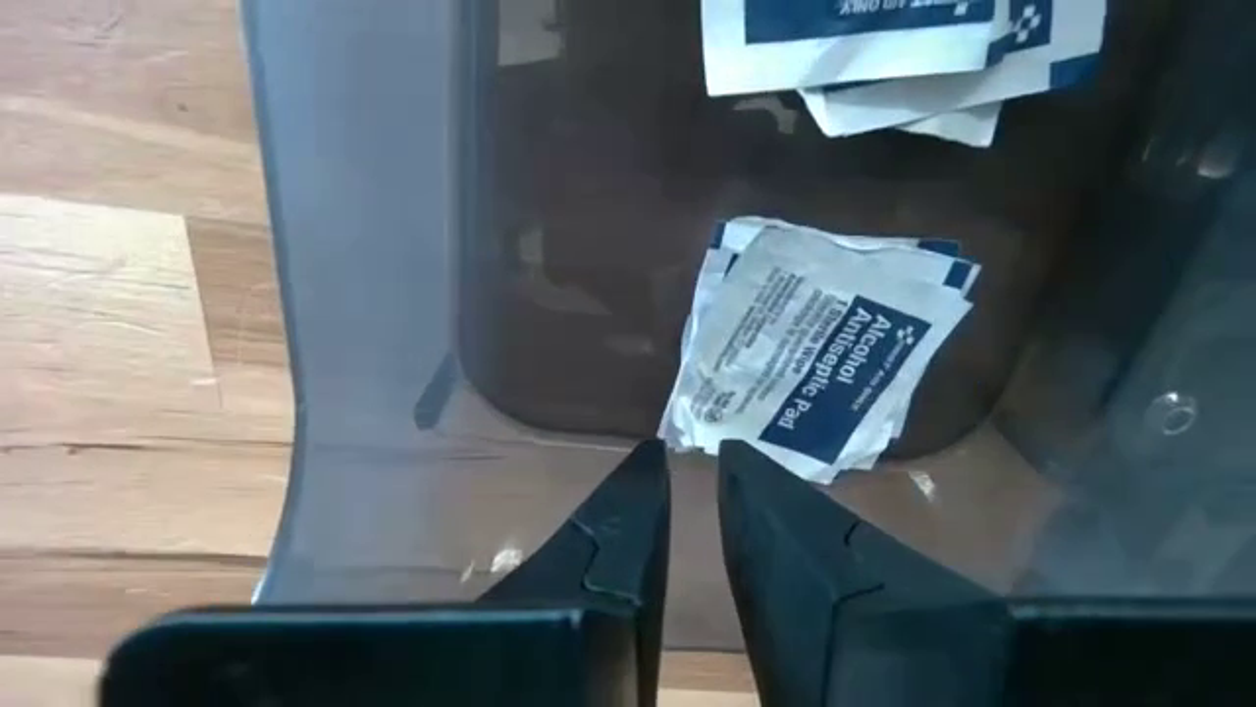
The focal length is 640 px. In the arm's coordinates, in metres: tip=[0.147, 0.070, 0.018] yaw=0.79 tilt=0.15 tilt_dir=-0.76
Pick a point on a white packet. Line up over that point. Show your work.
White packet: at (815, 370)
Spot straight below the gripper: (692, 389)
Gap right in the image ≈ 0.026 m
Gap up in the image ≈ 0.003 m
Image right, in the arm's axes = (cos(yaw), sin(yaw)) = (cos(0.79), sin(0.79)) = (0.704, 0.710)
Image up, in the arm's axes = (-sin(yaw), cos(yaw)) = (-0.710, 0.704)
Move = gap right × image right + gap up × image up = 0.026 × (0.704, 0.710) + 0.003 × (-0.710, 0.704) = (0.016, 0.021) m
New position = tip + move = (0.147, 0.070) + (0.016, 0.021) = (0.163, 0.091) m
Length of the move = √(0.016² + 0.021²) = 0.026 m
Lined up to begin with (within 0.02 m)? 0.026 ≥ 0.02, so no
